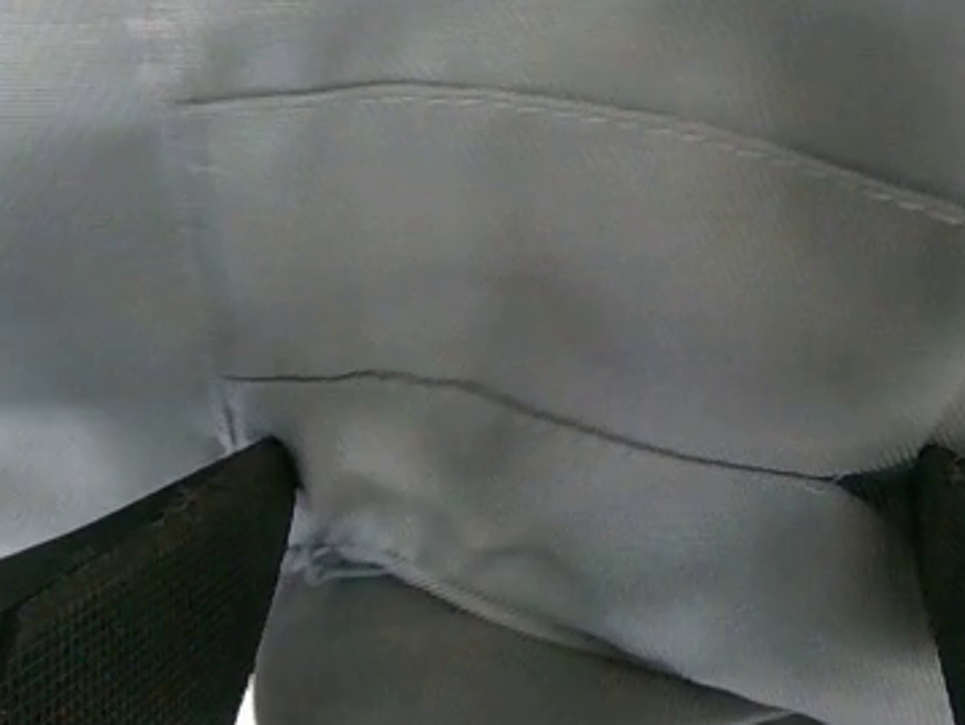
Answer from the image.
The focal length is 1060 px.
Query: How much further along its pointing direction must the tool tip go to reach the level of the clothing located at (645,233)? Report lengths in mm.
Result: 6
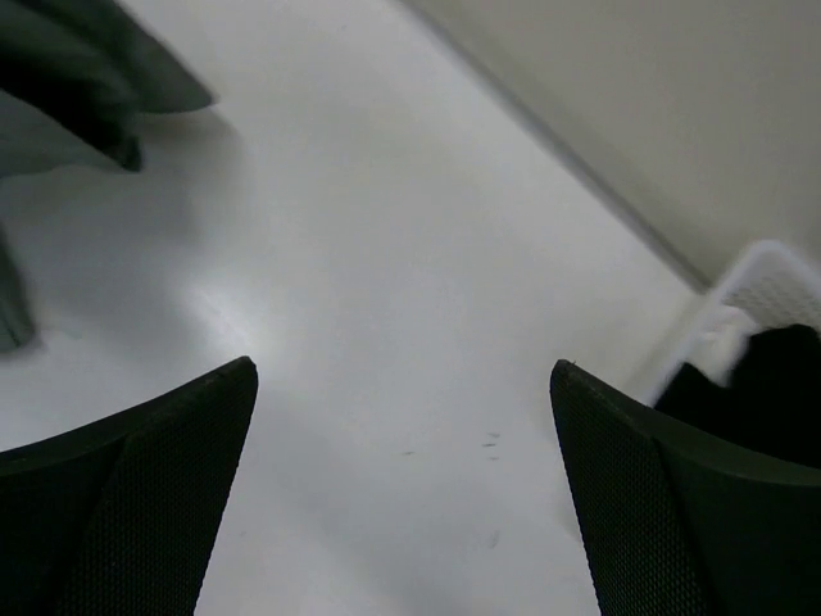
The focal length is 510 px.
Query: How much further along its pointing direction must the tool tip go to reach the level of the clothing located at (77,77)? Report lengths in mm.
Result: 269
